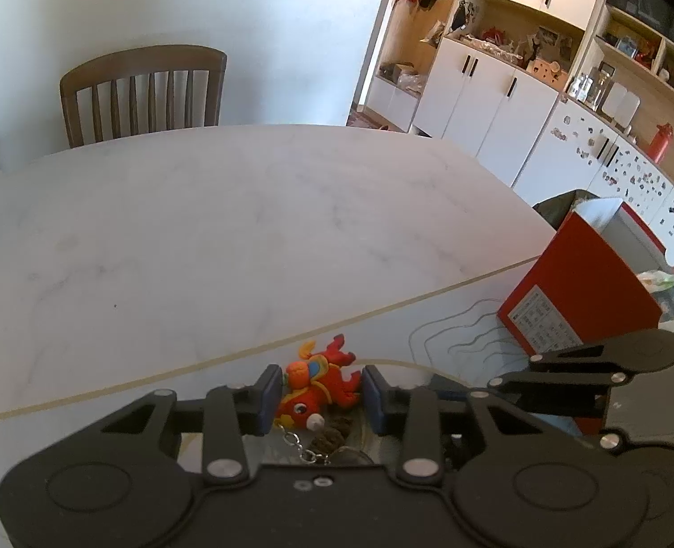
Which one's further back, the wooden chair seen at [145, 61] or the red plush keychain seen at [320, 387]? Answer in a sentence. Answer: Of the wooden chair seen at [145, 61] and the red plush keychain seen at [320, 387], the one farther from the camera is the wooden chair.
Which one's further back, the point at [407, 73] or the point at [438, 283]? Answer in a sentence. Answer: Of the point at [407, 73] and the point at [438, 283], the one farther from the camera is the point at [407, 73].
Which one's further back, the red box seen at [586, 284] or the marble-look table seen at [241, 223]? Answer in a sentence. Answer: Of the red box seen at [586, 284] and the marble-look table seen at [241, 223], the one farther from the camera is the marble-look table.
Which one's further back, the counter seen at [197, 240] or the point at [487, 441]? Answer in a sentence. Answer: Of the counter seen at [197, 240] and the point at [487, 441], the one farther from the camera is the counter seen at [197, 240].
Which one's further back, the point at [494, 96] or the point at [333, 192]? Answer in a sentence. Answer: Of the point at [494, 96] and the point at [333, 192], the one farther from the camera is the point at [494, 96].
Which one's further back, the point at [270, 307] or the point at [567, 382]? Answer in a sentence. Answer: Of the point at [270, 307] and the point at [567, 382], the one farther from the camera is the point at [270, 307].
